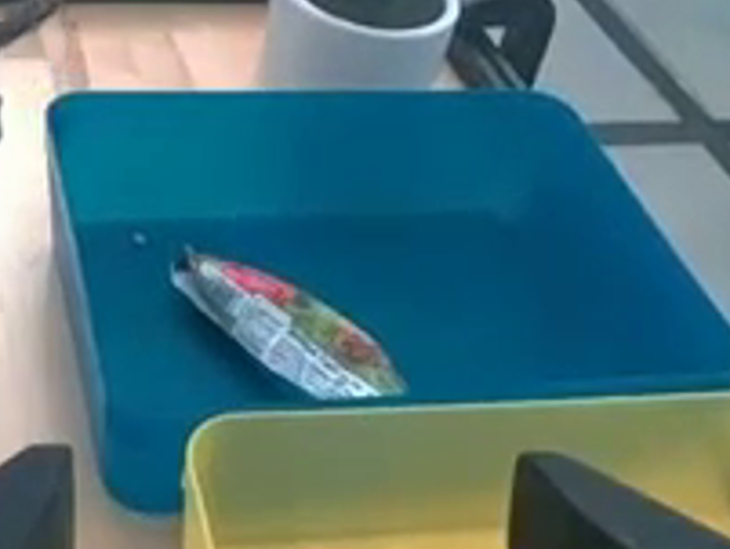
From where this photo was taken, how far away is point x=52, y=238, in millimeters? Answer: ~524 millimeters
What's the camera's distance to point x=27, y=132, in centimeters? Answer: ~59 centimeters
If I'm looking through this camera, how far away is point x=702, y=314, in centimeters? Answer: ~49 centimeters
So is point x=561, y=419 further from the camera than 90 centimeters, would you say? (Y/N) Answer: N
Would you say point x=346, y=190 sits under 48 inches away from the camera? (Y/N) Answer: Y
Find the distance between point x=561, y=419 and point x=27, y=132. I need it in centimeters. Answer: ~31 centimeters
